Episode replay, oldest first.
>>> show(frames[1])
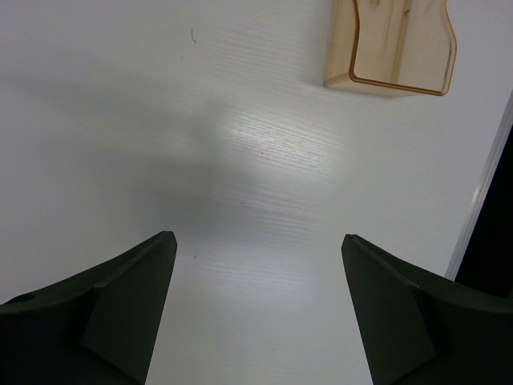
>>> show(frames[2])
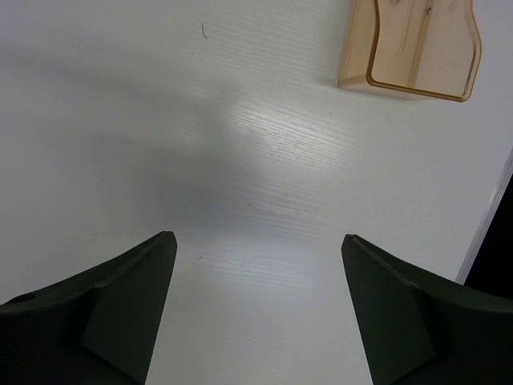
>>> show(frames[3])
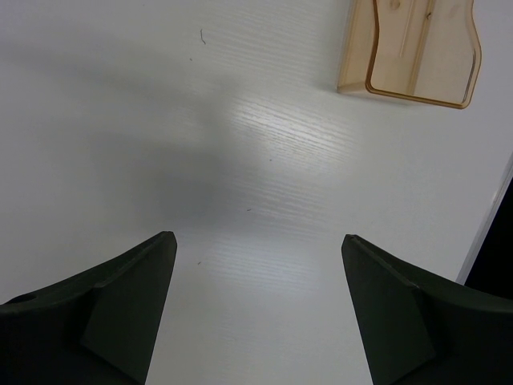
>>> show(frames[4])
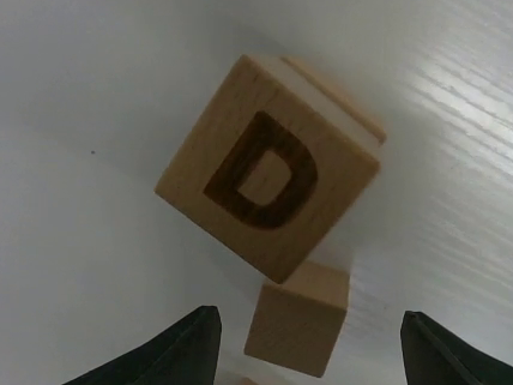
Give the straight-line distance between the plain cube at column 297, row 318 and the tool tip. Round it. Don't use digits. one centimetre
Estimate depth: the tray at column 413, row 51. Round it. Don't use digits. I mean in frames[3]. twenty-seven centimetres
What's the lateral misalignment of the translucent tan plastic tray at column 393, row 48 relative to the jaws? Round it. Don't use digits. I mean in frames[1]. twelve centimetres right
